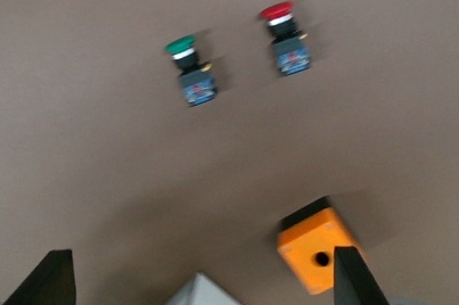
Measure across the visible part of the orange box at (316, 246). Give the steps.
Physical size ≈ 8.2 cm
Edges: (289, 265), (346, 227)
Apparent size = √((346 − 289)² + (265 − 227)²) = 69 px
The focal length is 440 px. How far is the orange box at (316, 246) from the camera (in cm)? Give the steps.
Distance from the camera = focal length × physical size / apparent size = 440 × 8.2 / 69 = 52.3 cm
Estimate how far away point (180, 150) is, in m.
0.572
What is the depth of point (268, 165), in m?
0.564
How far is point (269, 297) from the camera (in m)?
0.618
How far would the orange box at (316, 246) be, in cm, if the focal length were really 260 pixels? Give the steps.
Distance from the camera = focal length × physical size / apparent size = 260 × 8.2 / 69 = 30.9 cm
